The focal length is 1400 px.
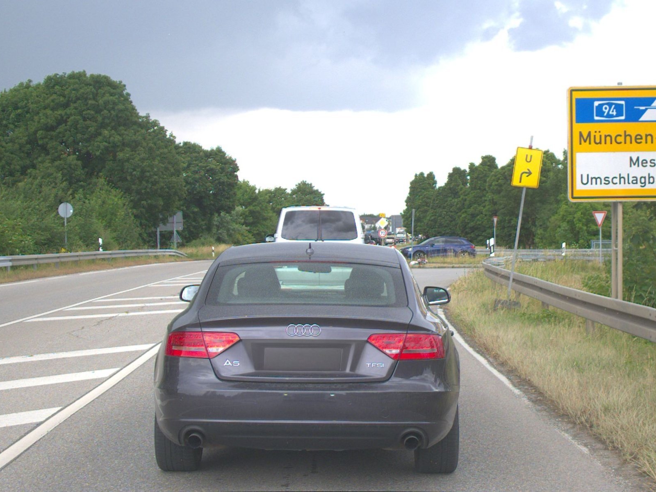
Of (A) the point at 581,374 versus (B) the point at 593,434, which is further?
(A) the point at 581,374

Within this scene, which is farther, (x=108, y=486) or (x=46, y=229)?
(x=46, y=229)

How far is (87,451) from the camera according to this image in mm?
9452

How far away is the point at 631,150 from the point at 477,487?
10.8 metres

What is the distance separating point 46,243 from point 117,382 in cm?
4110

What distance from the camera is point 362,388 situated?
24.5 feet

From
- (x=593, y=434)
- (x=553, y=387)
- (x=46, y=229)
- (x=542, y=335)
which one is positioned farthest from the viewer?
(x=46, y=229)

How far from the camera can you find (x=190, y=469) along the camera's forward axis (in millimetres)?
7991

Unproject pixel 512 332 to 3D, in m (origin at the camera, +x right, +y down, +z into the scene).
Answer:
(2.37, 1.10, 18.10)

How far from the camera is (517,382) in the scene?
13856mm

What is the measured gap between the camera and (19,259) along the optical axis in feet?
141

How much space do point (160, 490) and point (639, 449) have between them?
321cm

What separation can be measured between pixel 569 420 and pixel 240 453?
4.20 metres

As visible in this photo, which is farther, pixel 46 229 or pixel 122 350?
pixel 46 229

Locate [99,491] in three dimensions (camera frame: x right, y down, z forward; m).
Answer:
(-1.32, 1.41, 8.12)

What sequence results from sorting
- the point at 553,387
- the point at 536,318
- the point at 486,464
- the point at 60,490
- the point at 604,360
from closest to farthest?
the point at 60,490
the point at 486,464
the point at 553,387
the point at 604,360
the point at 536,318

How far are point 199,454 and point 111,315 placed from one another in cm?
1644

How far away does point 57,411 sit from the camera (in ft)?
37.8

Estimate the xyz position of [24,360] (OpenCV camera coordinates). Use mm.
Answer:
(-3407, 1273, 15781)

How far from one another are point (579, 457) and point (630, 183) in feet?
31.3

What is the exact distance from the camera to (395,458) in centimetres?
757

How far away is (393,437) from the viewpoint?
7.39 metres

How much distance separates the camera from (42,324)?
21.6m
